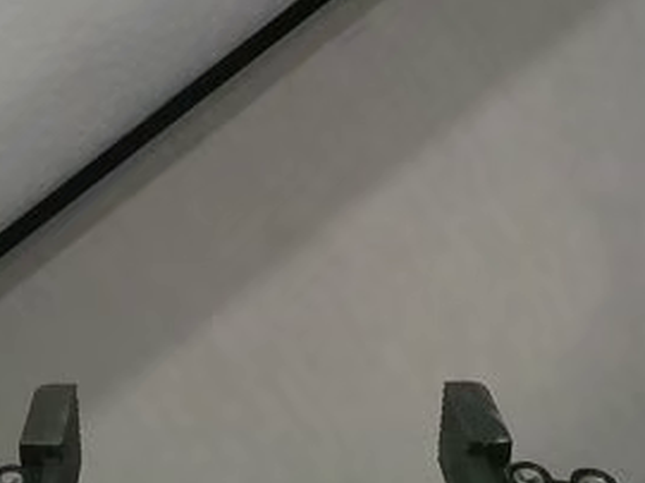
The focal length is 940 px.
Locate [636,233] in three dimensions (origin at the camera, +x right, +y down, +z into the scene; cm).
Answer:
(20.4, -0.8, 64.8)

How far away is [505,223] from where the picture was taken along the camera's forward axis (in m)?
0.617

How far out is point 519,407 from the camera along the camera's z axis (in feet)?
2.205

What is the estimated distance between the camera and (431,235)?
1.990 ft

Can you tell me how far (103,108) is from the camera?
0.500 metres

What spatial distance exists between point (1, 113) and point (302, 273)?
21.1 centimetres

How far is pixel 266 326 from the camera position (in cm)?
60.0

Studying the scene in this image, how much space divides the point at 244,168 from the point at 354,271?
10.0cm

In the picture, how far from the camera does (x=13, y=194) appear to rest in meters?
0.505

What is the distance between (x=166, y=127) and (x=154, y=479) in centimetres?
24.2

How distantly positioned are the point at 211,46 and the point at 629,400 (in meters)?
0.396

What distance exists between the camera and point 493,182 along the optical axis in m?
0.604

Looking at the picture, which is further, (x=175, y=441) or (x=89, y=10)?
(x=175, y=441)

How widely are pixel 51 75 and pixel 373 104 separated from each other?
7.57 inches

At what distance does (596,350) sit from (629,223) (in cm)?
9.1

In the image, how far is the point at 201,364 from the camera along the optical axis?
59.8 cm

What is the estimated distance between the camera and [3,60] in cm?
47.5

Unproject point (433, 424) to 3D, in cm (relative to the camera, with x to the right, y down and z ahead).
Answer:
(7.2, 12.0, 65.9)

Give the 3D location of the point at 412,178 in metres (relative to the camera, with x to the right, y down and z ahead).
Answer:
(0.054, -0.040, 0.588)
